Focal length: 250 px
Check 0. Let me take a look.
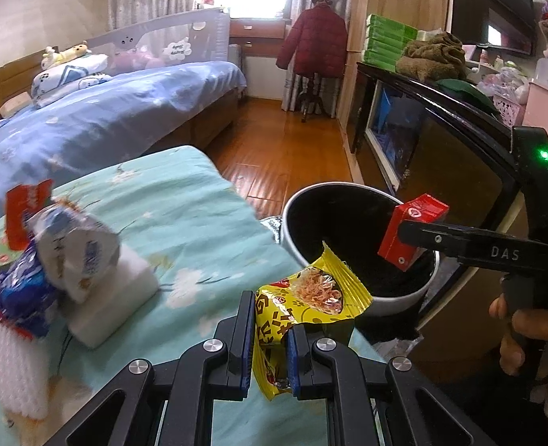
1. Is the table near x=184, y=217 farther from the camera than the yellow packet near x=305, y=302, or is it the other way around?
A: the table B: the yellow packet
A
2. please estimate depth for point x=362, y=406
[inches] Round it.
2 inches.
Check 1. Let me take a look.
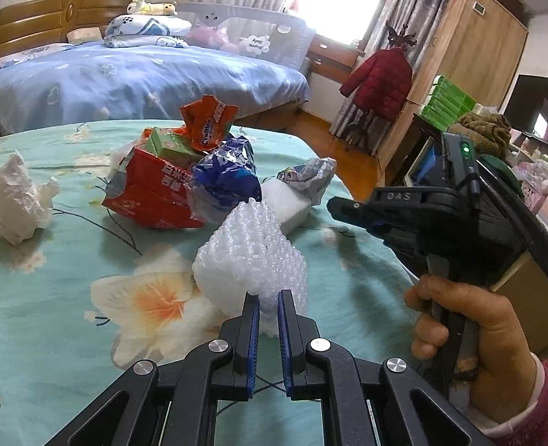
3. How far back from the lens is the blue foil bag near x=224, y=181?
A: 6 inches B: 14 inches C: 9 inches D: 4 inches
A
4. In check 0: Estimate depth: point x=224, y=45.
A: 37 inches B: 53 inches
B
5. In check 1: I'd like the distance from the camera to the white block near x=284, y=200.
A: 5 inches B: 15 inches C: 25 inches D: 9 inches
D
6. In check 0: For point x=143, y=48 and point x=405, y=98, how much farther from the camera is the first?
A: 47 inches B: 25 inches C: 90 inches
B
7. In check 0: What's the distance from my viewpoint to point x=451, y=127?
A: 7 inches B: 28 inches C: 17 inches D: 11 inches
C
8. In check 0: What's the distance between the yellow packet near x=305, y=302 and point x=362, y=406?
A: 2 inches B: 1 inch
A
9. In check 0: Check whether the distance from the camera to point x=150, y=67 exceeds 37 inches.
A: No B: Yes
B
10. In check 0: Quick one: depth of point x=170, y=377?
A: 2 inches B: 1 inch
A
